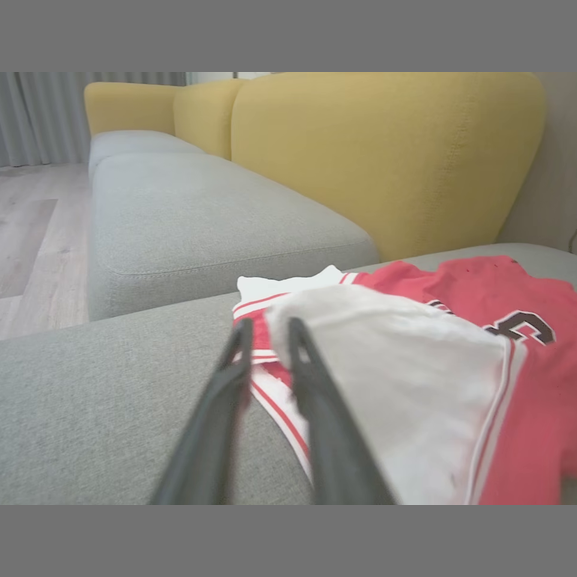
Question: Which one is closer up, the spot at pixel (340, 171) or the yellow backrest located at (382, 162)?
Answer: the yellow backrest located at (382, 162)

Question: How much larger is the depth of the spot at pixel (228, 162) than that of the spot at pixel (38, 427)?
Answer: 1.054 m

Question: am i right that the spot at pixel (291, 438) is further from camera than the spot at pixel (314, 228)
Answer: nope

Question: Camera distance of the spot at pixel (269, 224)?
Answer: 0.574 m

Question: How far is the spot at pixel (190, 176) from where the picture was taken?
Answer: 0.835 m

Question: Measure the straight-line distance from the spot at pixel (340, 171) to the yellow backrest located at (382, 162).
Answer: 0.137 m

